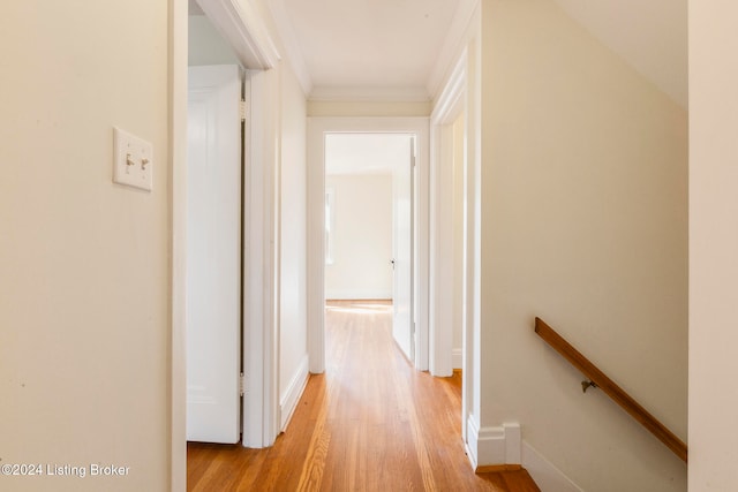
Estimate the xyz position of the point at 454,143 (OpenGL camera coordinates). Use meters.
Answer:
(0.77, 0.92, -2.98)

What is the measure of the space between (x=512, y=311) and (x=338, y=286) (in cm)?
513

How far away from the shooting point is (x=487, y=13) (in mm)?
1599

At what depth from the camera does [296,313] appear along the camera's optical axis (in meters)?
2.43

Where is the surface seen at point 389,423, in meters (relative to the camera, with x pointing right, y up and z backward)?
(0.12, -1.09, -2.06)

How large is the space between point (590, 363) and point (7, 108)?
2042 millimetres

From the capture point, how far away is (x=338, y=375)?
2828mm

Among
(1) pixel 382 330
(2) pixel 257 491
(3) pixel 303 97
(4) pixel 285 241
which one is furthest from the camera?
(1) pixel 382 330

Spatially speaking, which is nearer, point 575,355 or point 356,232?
point 575,355

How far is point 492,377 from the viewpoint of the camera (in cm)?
160

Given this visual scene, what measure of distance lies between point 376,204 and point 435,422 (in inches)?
190

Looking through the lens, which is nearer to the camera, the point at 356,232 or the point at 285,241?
the point at 285,241

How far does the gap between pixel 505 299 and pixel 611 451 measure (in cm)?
91

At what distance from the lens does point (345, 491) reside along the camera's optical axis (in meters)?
1.50

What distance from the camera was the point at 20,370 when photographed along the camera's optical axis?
52 centimetres

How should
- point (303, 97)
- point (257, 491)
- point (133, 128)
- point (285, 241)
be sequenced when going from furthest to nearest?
point (303, 97), point (285, 241), point (257, 491), point (133, 128)

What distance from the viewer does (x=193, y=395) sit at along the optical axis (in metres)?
1.76

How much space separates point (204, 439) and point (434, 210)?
217cm

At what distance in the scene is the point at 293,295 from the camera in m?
2.32

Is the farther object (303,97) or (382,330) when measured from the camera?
(382,330)

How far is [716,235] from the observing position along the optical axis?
66 cm

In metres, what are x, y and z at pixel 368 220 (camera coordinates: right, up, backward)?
(-0.01, 0.49, -6.52)

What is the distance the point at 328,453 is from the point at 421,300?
144 centimetres
